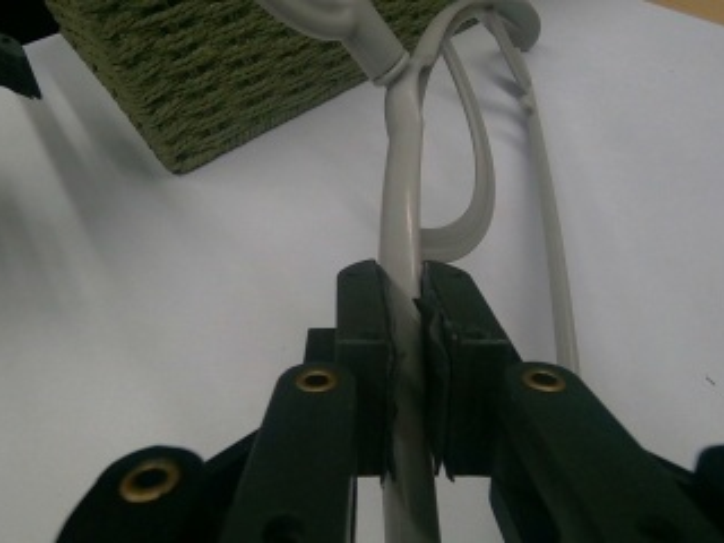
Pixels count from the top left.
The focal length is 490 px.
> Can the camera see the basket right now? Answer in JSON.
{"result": true}
